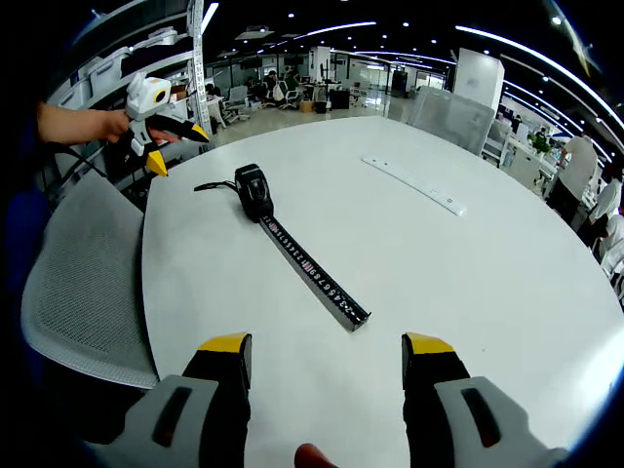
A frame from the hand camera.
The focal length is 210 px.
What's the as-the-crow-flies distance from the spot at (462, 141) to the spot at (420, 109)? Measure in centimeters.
Approximately 28.9 centimeters.
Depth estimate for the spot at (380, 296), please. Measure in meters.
I'd estimate 0.251 meters.
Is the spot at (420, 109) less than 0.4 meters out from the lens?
No.
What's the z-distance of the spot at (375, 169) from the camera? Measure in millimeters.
Maybe 497 millimeters.
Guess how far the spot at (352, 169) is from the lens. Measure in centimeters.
About 49.1 centimeters from the camera.
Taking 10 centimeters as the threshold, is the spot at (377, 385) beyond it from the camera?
Yes.
